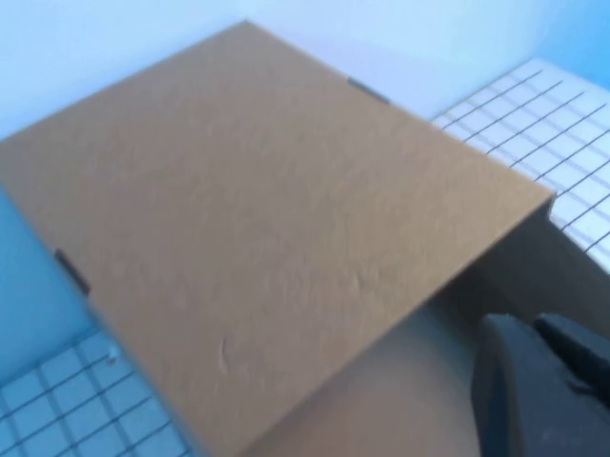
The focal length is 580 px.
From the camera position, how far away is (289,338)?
13.38 inches

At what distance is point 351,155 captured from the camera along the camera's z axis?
437mm

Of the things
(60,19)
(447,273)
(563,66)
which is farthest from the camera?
(563,66)

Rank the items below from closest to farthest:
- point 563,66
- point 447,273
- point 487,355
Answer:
1. point 487,355
2. point 447,273
3. point 563,66

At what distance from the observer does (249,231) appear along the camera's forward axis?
15.66 inches

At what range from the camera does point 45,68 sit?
1.519 feet

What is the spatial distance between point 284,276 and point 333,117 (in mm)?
158

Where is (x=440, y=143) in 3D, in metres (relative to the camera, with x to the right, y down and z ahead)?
(0.100, -0.068, 0.435)

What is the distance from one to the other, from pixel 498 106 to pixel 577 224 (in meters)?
0.223

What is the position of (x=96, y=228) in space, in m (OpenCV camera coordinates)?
(-0.149, -0.003, 0.412)

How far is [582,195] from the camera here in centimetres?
70.0

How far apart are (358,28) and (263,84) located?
0.191 meters

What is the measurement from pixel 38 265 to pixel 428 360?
0.363 metres

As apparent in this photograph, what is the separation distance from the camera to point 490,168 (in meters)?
0.412

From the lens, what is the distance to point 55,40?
17.92 inches

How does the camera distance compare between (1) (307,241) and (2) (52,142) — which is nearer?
(1) (307,241)

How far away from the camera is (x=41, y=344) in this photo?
0.613 metres

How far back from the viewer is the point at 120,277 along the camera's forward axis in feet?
1.251

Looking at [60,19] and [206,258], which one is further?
[60,19]

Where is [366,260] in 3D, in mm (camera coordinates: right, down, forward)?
(38, 17, 371)

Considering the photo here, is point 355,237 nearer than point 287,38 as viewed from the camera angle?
Yes

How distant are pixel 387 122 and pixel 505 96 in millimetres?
444

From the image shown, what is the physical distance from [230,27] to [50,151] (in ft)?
0.670
